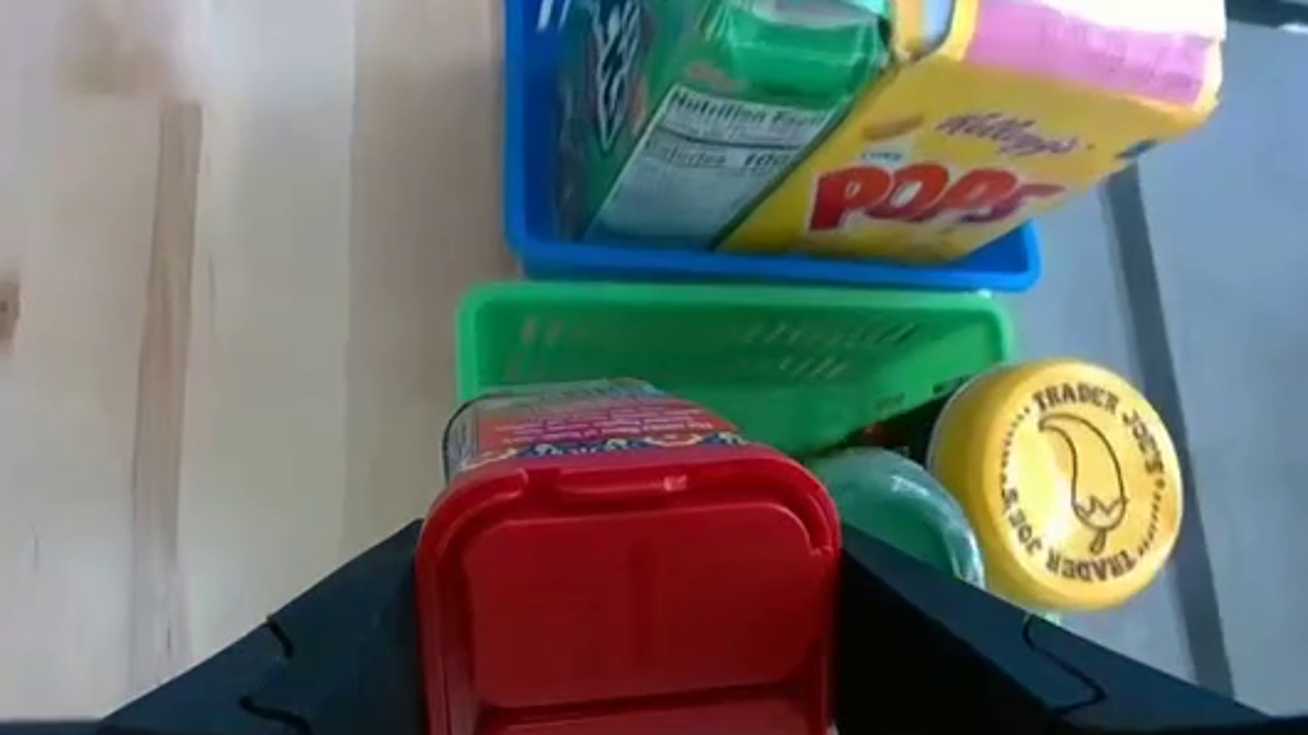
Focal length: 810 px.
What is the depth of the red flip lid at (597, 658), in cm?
8.7
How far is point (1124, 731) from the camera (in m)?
0.054
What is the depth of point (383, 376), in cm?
23.8
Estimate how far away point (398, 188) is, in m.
0.250
